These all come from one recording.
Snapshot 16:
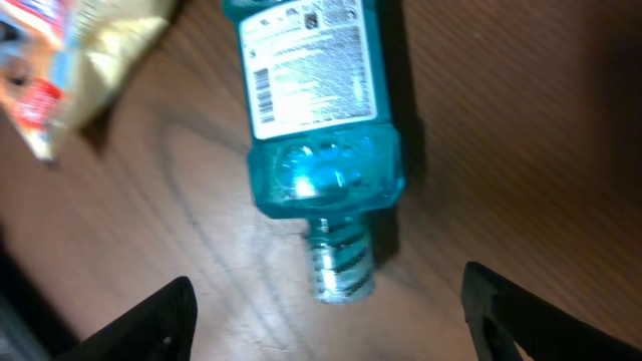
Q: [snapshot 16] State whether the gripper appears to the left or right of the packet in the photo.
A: right
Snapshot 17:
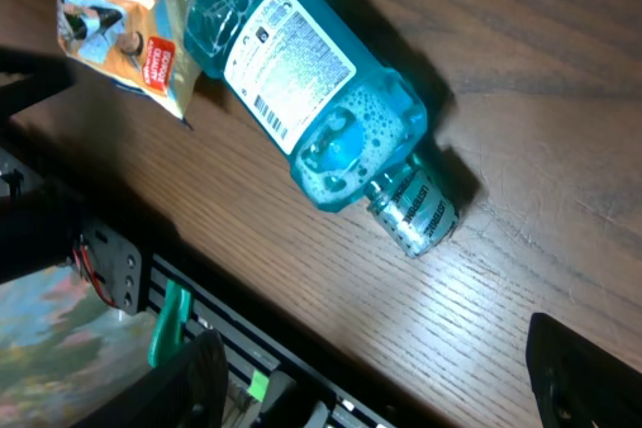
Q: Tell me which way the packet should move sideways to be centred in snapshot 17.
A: right
